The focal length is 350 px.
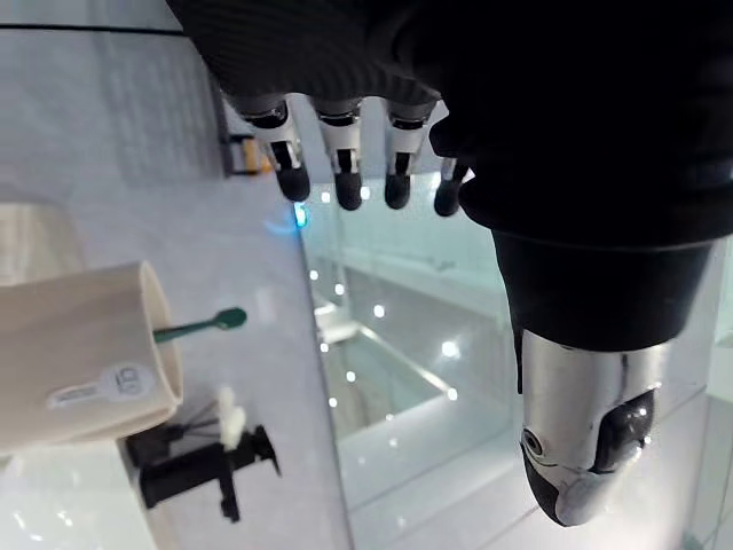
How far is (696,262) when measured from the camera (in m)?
0.049

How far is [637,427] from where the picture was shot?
2.55 inches

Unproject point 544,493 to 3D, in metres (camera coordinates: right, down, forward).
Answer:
(0.045, 0.056, 0.093)

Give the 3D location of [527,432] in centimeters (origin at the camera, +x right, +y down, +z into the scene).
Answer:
(3.6, 3.6, 8.5)

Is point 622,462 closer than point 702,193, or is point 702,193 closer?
point 702,193

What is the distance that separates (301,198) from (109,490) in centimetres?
44.5

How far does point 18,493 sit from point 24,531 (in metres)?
0.040

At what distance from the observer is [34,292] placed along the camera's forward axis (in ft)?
0.495

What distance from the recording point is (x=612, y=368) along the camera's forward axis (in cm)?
6.1

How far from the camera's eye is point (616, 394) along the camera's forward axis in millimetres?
63

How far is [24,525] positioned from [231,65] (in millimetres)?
499

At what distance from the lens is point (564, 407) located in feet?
0.233

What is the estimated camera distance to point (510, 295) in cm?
7.1

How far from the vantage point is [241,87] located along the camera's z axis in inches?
2.66

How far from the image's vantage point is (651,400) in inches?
2.46

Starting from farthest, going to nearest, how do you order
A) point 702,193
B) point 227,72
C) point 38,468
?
1. point 38,468
2. point 227,72
3. point 702,193

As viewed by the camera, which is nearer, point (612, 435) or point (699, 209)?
point (699, 209)

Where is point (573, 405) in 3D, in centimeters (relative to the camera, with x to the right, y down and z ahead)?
(3.9, 2.4, 6.9)

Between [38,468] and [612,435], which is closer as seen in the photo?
[612,435]

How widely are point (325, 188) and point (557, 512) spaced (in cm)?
60.5

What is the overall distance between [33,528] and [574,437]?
0.509m

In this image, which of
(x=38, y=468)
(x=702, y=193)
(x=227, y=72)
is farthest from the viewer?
(x=38, y=468)
